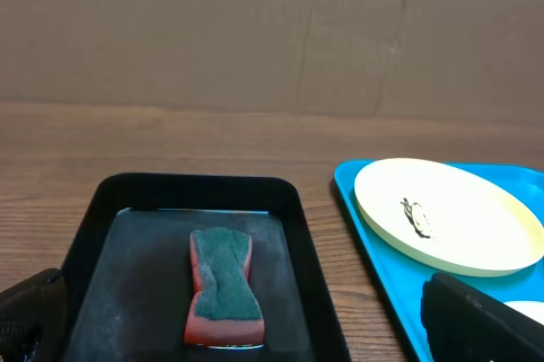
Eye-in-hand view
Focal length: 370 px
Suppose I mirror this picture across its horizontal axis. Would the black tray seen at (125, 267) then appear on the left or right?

left

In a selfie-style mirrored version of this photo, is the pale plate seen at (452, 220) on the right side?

no

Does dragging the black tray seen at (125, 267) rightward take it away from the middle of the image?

no

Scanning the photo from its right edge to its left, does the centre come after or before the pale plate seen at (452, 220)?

after

